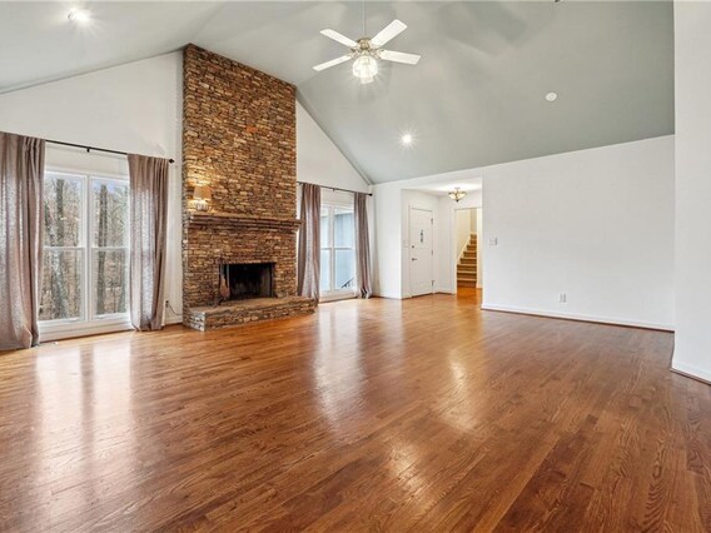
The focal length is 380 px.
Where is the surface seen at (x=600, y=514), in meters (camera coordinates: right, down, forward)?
(1.03, 1.05, 1.66)

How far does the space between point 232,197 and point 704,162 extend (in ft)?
18.4

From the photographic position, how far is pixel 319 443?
2209 millimetres

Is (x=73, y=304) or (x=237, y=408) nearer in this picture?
(x=237, y=408)

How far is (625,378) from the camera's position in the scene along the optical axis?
11.3ft

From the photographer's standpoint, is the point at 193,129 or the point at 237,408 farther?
the point at 193,129

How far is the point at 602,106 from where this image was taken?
5.36 meters

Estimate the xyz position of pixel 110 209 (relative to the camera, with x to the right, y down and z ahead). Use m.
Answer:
(-3.37, -0.78, 5.04)

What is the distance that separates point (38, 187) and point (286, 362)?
3.55 metres

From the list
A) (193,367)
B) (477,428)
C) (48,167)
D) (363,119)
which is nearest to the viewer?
(477,428)

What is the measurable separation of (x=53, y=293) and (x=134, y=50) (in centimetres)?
325

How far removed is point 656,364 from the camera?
3855mm

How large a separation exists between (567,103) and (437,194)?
14.0ft

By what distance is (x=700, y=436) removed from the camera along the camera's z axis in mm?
2394

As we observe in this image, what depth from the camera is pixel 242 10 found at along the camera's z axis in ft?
15.0

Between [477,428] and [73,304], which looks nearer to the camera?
[477,428]

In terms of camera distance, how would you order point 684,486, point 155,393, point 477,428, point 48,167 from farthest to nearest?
point 48,167
point 155,393
point 477,428
point 684,486

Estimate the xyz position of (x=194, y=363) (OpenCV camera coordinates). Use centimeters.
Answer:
(-161, 97, 371)

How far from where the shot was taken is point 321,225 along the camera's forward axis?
7970 mm

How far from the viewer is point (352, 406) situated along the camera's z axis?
2.74 metres

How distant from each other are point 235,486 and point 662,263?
620 cm

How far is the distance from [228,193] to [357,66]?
3.07 m

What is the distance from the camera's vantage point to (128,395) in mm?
2858
